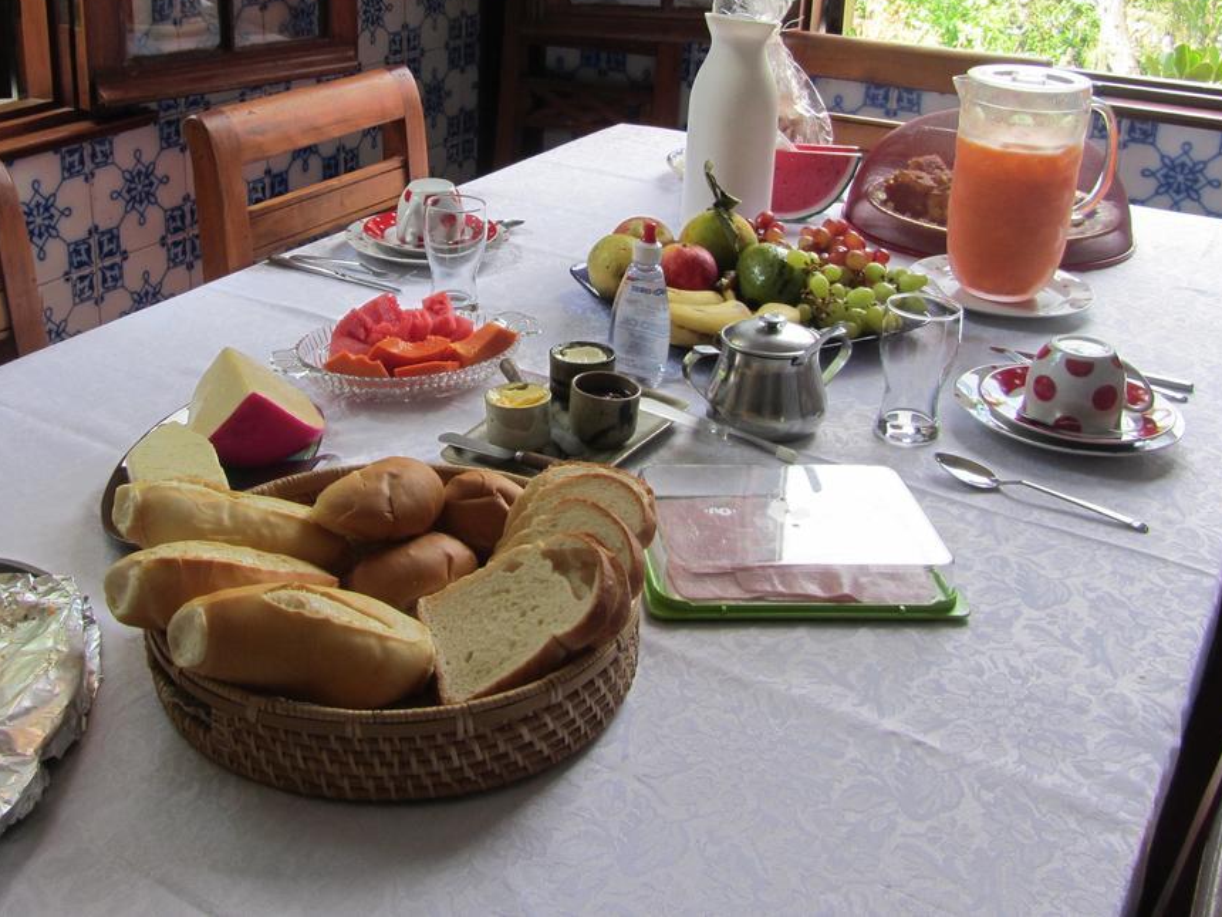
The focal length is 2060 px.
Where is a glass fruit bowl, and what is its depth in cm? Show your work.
Pixel: (395, 388)
Edges: (276, 368), (537, 330)
Size in pixels = √((537 − 276)² + (368 − 330)²) = 264 px
Real size ≈ 22.6 cm
Depth = focal length × real size / size in pixels = 2060 × 22.6 / 264 = 176.3 cm
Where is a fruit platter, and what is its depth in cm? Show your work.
Pixel: (756, 270)
Edges: (576, 267), (927, 280)
Size in pixels = √((927 − 576)² + (280 − 267)²) = 351 px
Real size ≈ 32.6 cm
Depth = focal length × real size / size in pixels = 2060 × 32.6 / 351 = 191.3 cm
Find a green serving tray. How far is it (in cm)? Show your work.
Pixel: (797, 609)
Edges: (647, 602), (968, 609)
Size in pixels = √((968 − 647)² + (609 − 602)²) = 321 px
Real size ≈ 22.0 cm
Depth = focal length × real size / size in pixels = 2060 × 22.0 / 321 = 141.2 cm
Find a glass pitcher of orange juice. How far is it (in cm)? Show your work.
Pixel: (1019, 175)
Edges: (995, 297), (1040, 66)
Size in pixels = √((1040 − 995)² + (297 − 66)²) = 235 px
Real size ≈ 22.1 cm
Depth = focal length × real size / size in pixels = 2060 × 22.1 / 235 = 193.7 cm
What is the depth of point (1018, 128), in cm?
192.4
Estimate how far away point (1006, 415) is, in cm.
169.6
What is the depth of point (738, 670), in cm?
136.4
